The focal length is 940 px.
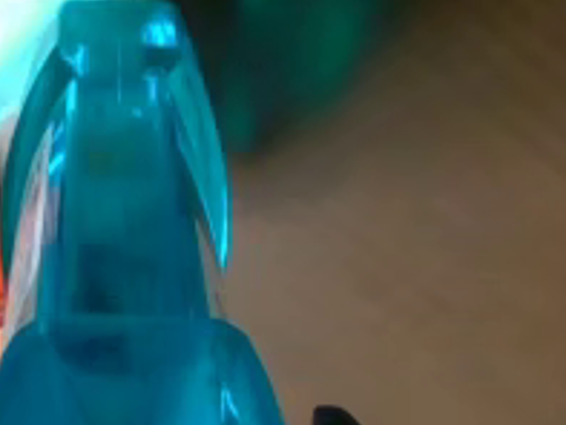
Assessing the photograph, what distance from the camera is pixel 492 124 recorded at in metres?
0.214

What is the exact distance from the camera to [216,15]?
202 millimetres

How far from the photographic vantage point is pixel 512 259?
23.2 cm

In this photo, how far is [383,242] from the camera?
23.1cm

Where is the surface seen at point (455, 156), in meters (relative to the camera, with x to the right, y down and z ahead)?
(0.036, -0.013, 0.218)

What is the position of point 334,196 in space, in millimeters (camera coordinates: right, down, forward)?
(11, -4, 225)

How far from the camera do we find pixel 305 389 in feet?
0.841

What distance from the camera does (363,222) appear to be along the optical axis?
0.228 m

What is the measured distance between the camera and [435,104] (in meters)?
0.212

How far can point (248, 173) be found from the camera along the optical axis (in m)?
0.223

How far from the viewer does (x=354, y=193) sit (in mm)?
224

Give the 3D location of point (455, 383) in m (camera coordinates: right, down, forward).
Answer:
(0.041, 0.043, 0.252)
